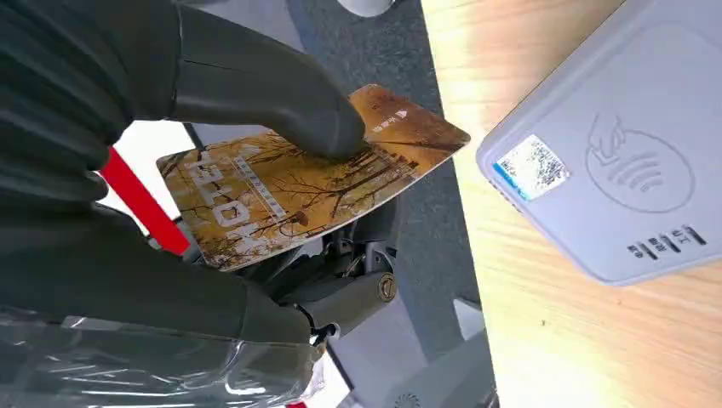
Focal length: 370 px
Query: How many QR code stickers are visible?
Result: One
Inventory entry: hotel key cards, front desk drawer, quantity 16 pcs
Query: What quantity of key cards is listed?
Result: 16 pcs
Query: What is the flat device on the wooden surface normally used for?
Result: Reading contactless cards
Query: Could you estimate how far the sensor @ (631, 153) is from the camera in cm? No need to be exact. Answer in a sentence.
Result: The distance between the lens and the sensor @ (631, 153) is 12cm.
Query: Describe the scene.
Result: A dark robotic gripper holds a brown and gold card printed with trees and the word HOTEL. To the right, a grey device with a contactless symbol and a QR code sticker rests on a light wooden surface. Grey flooring and some other equipment are visible below.
